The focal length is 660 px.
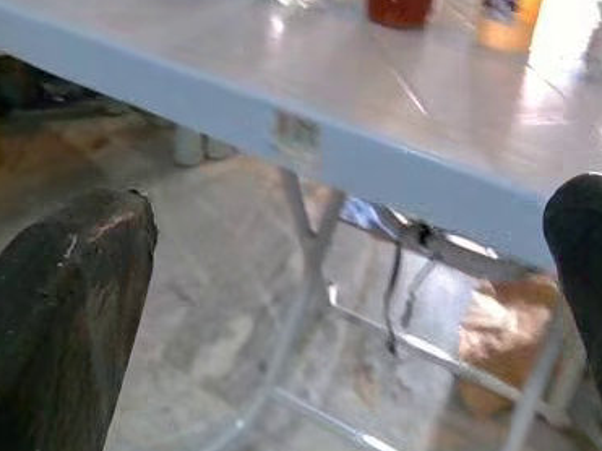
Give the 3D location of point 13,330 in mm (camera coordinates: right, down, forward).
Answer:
(-27, 10, 63)

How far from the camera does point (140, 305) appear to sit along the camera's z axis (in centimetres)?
10.3

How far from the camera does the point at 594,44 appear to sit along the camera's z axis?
1.709ft

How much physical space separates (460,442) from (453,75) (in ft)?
2.681

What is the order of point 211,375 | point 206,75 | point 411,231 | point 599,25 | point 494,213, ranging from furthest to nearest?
point 211,375
point 411,231
point 599,25
point 206,75
point 494,213

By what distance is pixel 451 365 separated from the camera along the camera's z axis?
42.94 inches

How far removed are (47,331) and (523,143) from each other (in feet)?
1.187

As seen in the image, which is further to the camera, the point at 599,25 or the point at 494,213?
the point at 599,25

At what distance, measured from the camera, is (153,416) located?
111.1 centimetres

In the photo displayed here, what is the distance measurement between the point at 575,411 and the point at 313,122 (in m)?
0.930

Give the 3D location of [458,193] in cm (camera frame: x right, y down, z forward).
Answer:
(8.7, -1.8, 36.2)

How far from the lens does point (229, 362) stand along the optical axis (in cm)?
122.5

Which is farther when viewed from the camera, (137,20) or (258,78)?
(137,20)

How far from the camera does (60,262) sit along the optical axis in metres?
0.072

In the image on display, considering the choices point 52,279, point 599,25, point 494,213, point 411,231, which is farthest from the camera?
point 411,231

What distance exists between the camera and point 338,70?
465 mm

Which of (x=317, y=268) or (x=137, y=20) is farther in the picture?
(x=317, y=268)

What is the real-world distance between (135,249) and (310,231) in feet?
2.730

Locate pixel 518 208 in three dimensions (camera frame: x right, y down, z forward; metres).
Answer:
(0.114, -0.009, 0.343)

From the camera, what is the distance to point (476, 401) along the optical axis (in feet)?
3.833

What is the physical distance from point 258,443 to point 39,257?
1.071 metres

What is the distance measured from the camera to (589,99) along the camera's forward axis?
457 mm
